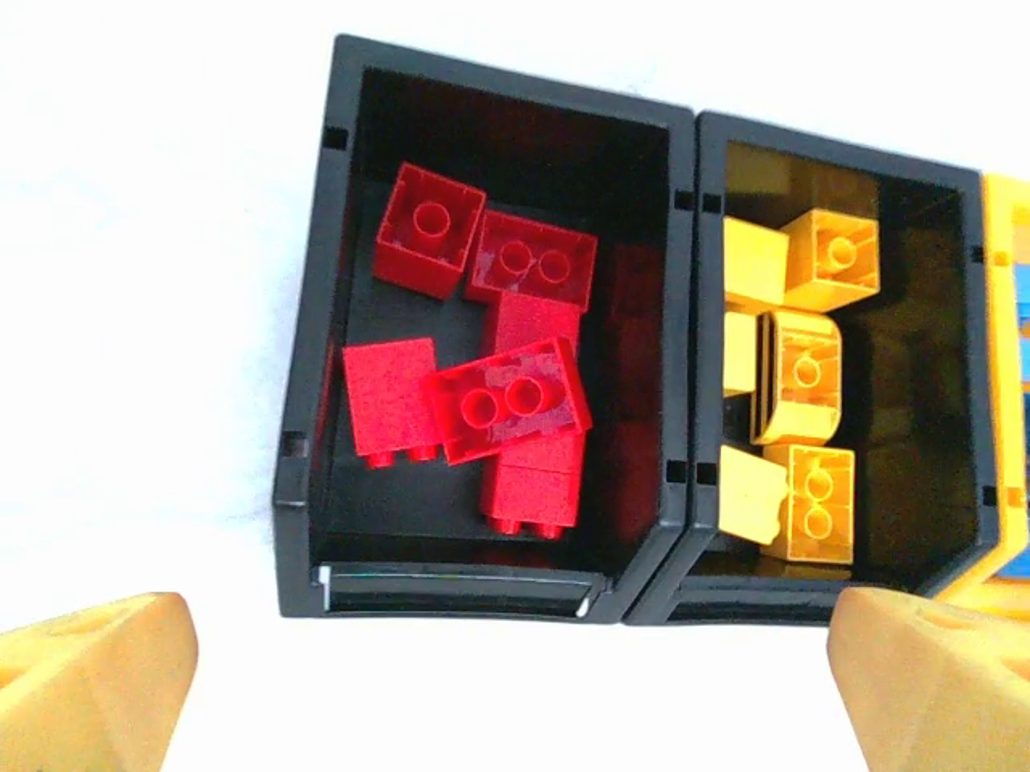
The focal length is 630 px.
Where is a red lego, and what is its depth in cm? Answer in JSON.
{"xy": [430, 221], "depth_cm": 22.9}
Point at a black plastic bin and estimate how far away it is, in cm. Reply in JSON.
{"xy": [395, 539], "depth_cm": 23.9}
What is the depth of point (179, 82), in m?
0.253
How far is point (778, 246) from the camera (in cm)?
26.3
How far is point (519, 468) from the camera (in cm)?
22.8
